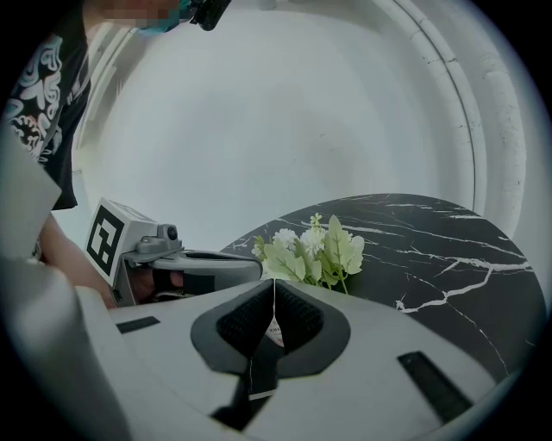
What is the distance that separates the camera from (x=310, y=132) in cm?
48.9

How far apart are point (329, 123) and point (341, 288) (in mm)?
599

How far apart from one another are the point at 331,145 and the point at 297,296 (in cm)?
59.5

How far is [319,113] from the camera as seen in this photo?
450mm

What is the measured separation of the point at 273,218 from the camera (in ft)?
2.138

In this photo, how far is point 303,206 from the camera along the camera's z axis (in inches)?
23.81

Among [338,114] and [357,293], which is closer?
[357,293]

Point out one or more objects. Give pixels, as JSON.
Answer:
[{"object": "container", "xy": [274, 328]}]

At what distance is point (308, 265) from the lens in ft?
0.563

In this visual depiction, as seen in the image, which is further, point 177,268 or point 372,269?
point 372,269

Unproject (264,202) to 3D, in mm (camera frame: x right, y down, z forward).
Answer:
(-56, -79, 634)

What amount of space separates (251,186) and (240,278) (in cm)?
55.0

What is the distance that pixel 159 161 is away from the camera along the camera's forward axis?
0.660 metres

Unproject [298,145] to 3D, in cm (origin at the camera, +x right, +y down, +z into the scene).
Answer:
(10.1, -31.8, 51.9)

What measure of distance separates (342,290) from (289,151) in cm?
55.0

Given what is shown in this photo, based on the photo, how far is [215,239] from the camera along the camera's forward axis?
2.533 ft

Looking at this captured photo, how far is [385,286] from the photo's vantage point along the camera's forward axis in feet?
0.418

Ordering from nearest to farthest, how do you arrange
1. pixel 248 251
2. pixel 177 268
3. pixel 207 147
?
pixel 177 268, pixel 248 251, pixel 207 147
